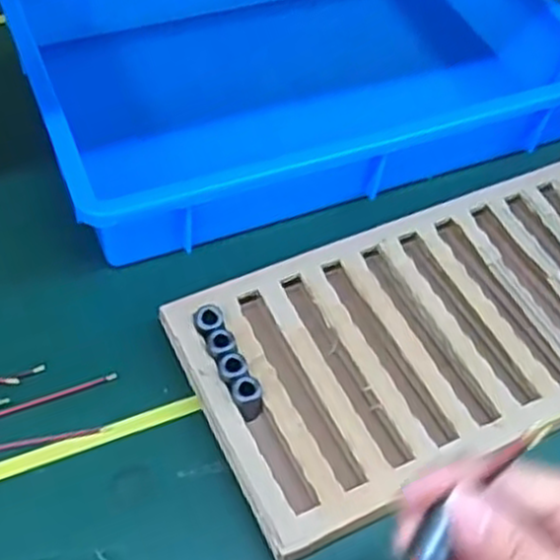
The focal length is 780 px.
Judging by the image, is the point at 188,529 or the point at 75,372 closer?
the point at 188,529

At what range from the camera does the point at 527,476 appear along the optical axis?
0.331 meters

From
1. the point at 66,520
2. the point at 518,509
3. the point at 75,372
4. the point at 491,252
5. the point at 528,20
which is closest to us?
the point at 518,509

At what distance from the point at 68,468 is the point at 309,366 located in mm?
155

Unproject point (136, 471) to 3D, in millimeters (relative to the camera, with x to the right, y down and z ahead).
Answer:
(-84, 113, 461)

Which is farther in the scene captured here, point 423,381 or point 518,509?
point 423,381

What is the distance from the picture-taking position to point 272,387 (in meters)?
0.475

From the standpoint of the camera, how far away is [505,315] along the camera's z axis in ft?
1.704

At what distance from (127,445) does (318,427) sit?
0.379ft

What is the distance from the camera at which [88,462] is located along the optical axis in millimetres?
461

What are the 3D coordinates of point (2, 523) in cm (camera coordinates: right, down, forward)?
(-15.3, 13.4, 43.5)

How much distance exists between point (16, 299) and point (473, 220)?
32.2 centimetres

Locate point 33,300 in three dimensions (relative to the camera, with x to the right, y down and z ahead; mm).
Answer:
(-164, 13, 517)

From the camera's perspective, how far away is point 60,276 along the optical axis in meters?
0.529

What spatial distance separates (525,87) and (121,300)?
389 millimetres

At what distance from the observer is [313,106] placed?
0.637 meters

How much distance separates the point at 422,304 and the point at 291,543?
0.182 metres

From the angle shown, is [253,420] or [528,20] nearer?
[253,420]

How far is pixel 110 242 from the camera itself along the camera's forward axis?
1.737 feet

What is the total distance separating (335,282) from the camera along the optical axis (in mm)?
521

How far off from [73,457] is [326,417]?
0.499 feet

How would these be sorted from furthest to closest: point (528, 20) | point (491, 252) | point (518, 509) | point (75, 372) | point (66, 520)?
point (528, 20) > point (491, 252) > point (75, 372) > point (66, 520) > point (518, 509)

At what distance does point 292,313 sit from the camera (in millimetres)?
503
